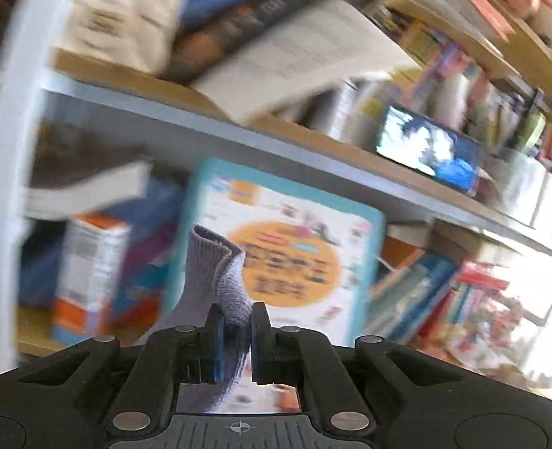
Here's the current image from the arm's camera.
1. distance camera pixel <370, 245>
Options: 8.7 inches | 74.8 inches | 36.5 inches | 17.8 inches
17.8 inches
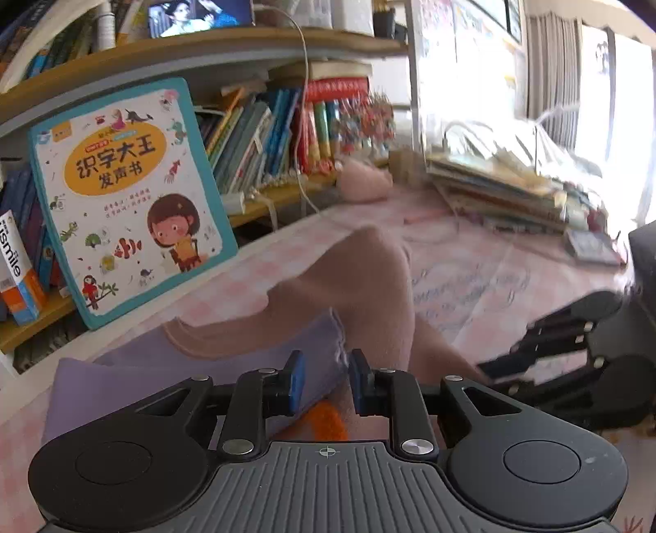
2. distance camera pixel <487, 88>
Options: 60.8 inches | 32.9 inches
60.8 inches
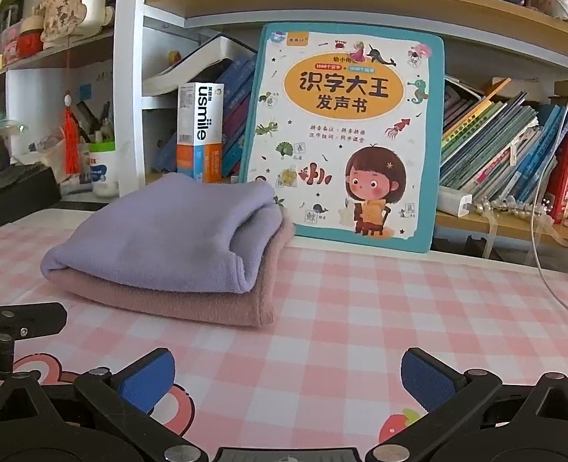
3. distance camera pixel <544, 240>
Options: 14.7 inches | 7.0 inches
14.7 inches
